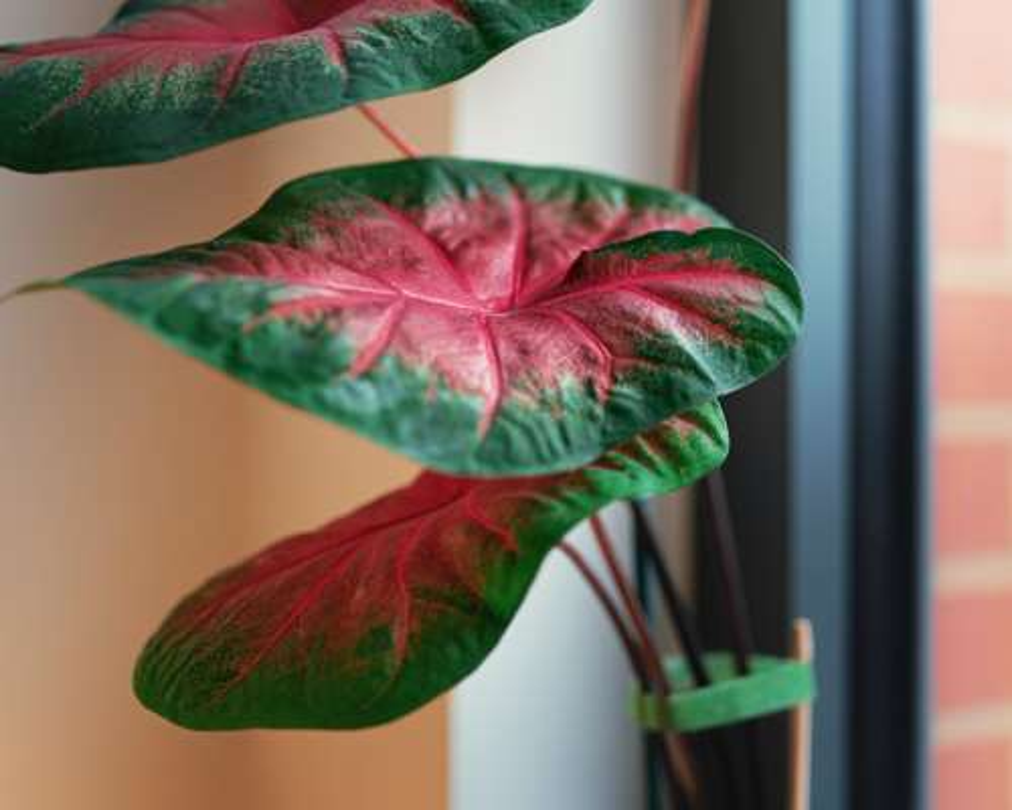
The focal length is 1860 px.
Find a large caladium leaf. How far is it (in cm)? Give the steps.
Position in the image: (472, 306)
Edge pixels: (65, 282), (794, 325)
Span in pixels = sqrt((794 - 65)^2 + (325 - 282)^2) = 730 px
Real span ≈ 21.2 cm
Distance = focal length * real span / span in pixels = 1860 * 21.2 / 730 = 54.0 cm
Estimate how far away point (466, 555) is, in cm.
55.8
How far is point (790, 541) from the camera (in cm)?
83.5
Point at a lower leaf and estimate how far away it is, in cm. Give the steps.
Position in the image: (393, 594)
Edge pixels: (150, 707), (725, 432)
Span in pixels = sqrt((725 - 150)^2 + (707 - 432)^2) = 637 px
Real span ≈ 19.3 cm
Distance = focal length * real span / span in pixels = 1860 * 19.3 / 637 = 56.4 cm
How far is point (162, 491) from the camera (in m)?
0.83
